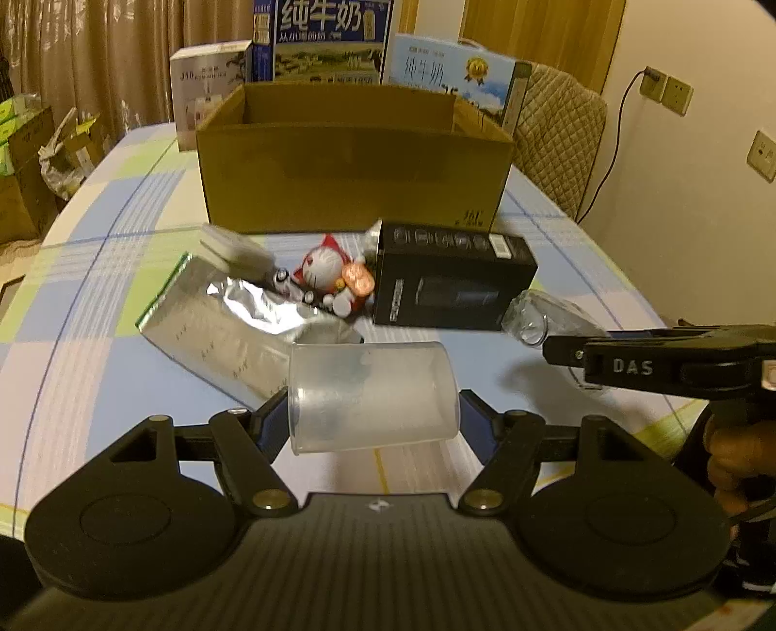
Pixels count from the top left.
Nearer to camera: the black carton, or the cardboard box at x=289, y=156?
Looks like the black carton.
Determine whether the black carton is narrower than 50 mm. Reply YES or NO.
NO
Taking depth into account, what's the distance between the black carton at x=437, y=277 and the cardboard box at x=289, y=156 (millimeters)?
It comes to 186 mm.
